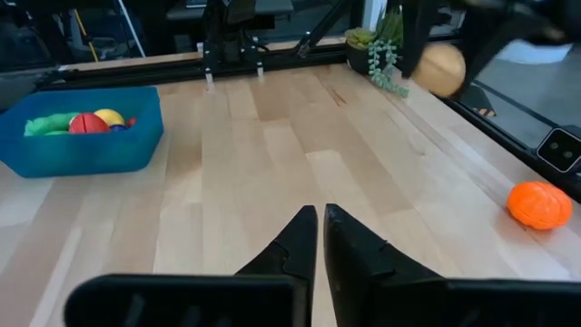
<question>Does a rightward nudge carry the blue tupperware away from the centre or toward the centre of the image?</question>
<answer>toward the centre</answer>
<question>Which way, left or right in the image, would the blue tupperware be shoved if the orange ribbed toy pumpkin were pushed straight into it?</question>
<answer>left</answer>
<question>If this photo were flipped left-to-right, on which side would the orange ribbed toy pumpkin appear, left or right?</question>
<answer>left</answer>
